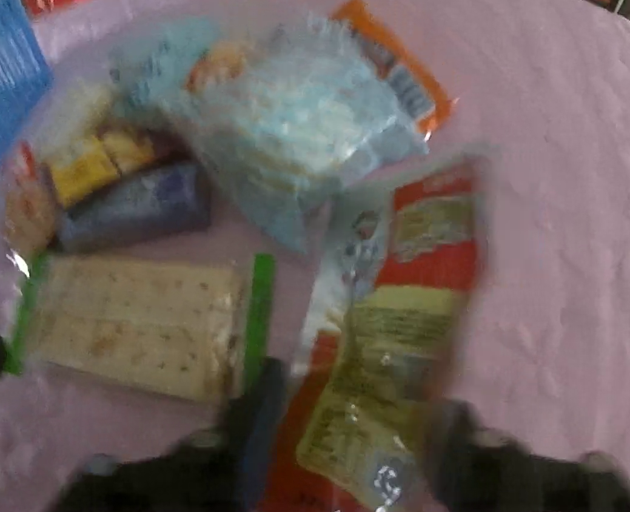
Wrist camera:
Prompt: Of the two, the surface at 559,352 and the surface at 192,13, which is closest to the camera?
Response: Out of the surface at 559,352 and the surface at 192,13, closest to the camera is the surface at 559,352.

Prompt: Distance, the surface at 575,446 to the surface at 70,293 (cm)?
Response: In the real scene, the surface at 575,446 and the surface at 70,293 are separated by 25.5 cm, point to point.

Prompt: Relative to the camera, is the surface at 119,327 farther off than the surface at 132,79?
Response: No.

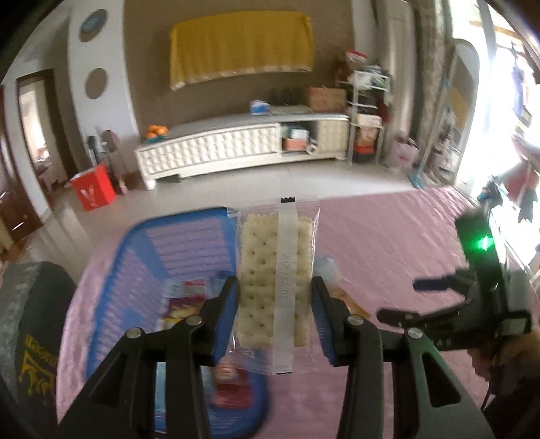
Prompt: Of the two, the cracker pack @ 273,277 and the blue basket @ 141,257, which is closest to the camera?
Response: Out of the cracker pack @ 273,277 and the blue basket @ 141,257, closest to the camera is the cracker pack.

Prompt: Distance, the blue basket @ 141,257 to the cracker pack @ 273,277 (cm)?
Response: In the real scene, the blue basket @ 141,257 and the cracker pack @ 273,277 are separated by 22.6 cm, point to point.

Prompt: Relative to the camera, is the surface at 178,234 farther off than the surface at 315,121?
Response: No.

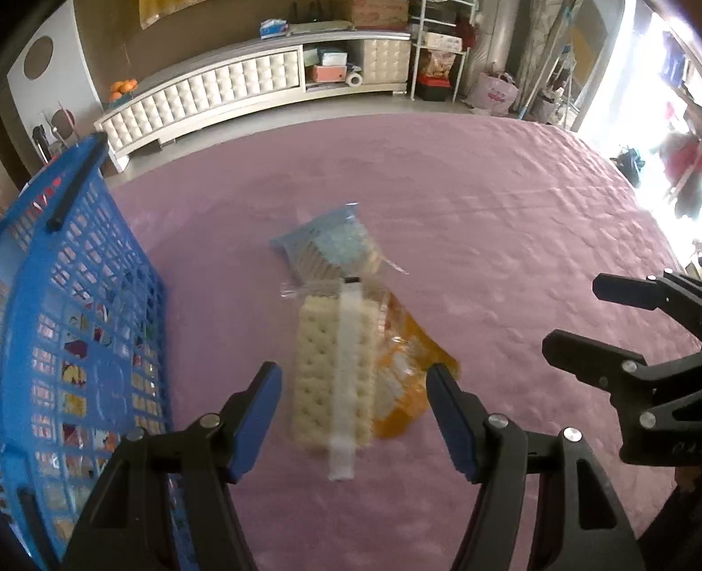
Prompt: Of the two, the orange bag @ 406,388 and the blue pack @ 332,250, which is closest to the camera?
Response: Out of the orange bag @ 406,388 and the blue pack @ 332,250, closest to the camera is the orange bag.

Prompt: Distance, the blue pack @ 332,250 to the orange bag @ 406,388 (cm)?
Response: In the real scene, the blue pack @ 332,250 and the orange bag @ 406,388 are separated by 9.6 cm, point to point.

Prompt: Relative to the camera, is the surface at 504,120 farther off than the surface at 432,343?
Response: Yes.

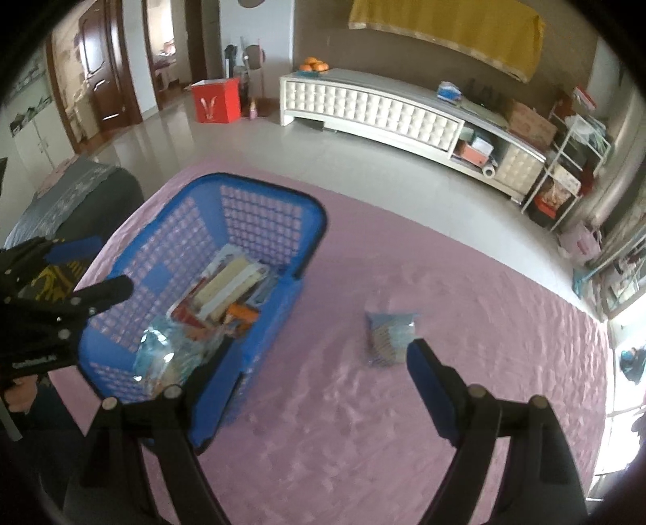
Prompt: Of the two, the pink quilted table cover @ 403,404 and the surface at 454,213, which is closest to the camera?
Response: Out of the pink quilted table cover @ 403,404 and the surface at 454,213, closest to the camera is the pink quilted table cover @ 403,404.

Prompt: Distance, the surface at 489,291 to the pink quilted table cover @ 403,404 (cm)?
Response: In the real scene, the surface at 489,291 and the pink quilted table cover @ 403,404 are separated by 24.2 cm, point to point.

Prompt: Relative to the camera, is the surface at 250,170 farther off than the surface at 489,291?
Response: Yes.

